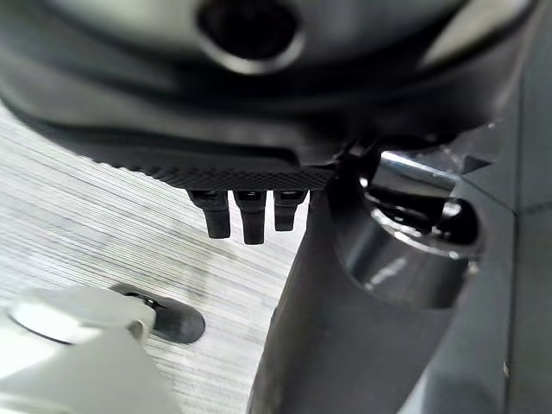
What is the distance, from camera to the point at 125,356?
0.223 m

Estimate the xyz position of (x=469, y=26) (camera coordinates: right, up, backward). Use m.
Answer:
(0.030, 0.032, -0.043)

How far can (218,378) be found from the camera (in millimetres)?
556

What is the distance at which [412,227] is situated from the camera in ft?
0.230

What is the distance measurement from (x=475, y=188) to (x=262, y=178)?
0.725 meters

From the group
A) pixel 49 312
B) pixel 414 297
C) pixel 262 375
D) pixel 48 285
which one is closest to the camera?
pixel 414 297

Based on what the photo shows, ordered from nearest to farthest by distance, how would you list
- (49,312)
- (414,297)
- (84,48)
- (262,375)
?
1. (84,48)
2. (414,297)
3. (262,375)
4. (49,312)

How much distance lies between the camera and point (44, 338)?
19.5 cm

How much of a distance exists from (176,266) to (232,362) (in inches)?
9.52

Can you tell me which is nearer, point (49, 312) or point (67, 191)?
point (49, 312)

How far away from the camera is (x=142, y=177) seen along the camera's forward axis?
548 millimetres

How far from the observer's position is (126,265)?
523 millimetres

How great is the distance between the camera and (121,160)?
0.068 meters

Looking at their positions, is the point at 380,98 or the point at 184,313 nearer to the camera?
the point at 380,98

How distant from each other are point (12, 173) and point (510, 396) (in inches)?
43.80

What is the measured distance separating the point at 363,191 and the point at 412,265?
0.022 m

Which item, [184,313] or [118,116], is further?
[184,313]

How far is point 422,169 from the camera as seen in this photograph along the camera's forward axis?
6.6 cm

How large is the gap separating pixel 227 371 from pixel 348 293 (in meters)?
0.599

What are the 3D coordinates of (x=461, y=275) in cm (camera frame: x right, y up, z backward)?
(4.2, -1.4, -6.4)

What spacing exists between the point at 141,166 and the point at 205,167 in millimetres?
17

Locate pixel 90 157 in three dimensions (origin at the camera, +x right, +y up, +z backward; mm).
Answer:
(-50, 15, -66)

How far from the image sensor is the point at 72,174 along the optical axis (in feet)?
1.667
